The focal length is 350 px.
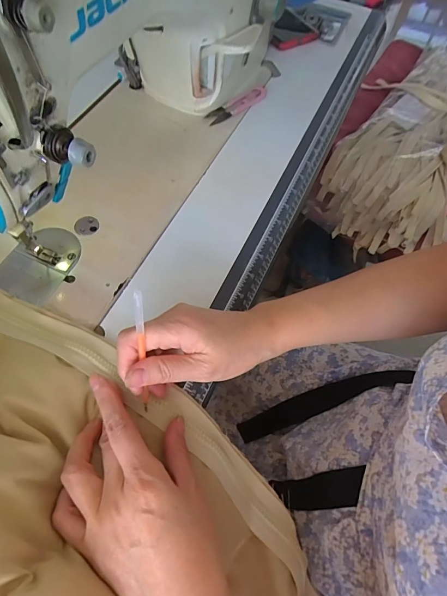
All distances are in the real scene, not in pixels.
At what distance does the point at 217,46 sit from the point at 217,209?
0.554ft

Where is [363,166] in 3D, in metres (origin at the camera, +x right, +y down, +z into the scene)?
(0.268, -0.252, 0.674)

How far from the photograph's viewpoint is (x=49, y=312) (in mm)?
314

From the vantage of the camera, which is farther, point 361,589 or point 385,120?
point 385,120

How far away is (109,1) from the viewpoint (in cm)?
24.3

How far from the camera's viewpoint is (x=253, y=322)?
282 mm

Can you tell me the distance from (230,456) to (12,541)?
16.1cm

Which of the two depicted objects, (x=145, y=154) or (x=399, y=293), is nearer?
(x=399, y=293)

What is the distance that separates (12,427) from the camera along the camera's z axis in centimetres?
24.0

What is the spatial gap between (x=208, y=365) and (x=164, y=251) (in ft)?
0.479

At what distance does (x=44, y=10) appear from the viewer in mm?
182

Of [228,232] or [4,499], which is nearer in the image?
[4,499]

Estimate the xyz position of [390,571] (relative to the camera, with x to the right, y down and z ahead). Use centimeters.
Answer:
(9.6, 15.8, 20.3)

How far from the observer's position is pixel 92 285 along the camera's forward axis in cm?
33.5

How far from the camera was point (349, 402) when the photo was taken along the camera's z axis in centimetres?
40.9

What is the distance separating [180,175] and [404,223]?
0.484 m

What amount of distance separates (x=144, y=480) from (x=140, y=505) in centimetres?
1.3

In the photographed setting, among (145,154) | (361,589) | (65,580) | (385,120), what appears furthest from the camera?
(385,120)

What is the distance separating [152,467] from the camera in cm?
22.0

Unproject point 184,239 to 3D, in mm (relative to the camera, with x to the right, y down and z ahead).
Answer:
(-40, -60, 363)

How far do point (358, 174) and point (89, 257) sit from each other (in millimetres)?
551

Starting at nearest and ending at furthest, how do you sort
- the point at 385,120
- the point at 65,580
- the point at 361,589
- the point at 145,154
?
the point at 65,580 < the point at 361,589 < the point at 145,154 < the point at 385,120

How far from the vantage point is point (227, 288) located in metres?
0.346
